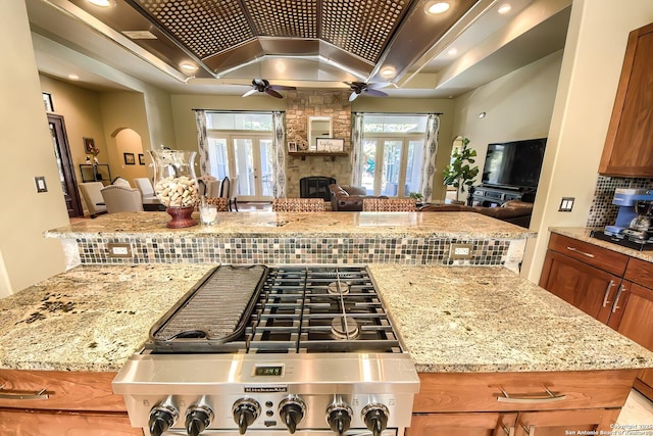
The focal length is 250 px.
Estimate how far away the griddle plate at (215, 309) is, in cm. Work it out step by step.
Opposite edges: (149, 339), (268, 267)
True size ≈ 42.6 cm
Size in pixels = √((268 - 149)² + (339 - 267)²) = 139 px
Depth = focal length · true size / size in pixels = 250 · 42.6 / 139 = 76.6 cm
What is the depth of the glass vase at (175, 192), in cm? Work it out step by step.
Opposite edges: (172, 149), (180, 228)
True size ≈ 36.9 cm
Size in pixels = √((180 - 172)² + (228 - 149)²) = 79 px
Depth = focal length · true size / size in pixels = 250 · 36.9 / 79 = 116.8 cm
